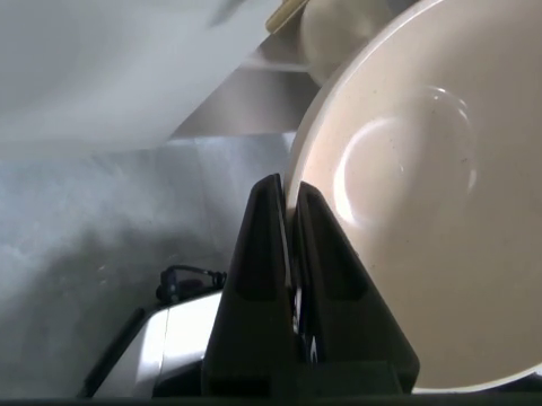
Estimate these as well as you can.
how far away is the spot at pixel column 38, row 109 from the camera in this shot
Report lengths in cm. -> 41.3 centimetres
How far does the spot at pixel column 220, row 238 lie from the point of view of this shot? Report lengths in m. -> 0.817 metres
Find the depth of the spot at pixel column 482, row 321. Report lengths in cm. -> 18.3 centimetres
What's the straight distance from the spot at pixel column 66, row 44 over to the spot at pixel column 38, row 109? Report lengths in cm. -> 15.3 centimetres
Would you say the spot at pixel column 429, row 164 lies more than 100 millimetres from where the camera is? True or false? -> True
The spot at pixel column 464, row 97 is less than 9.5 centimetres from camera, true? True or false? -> False
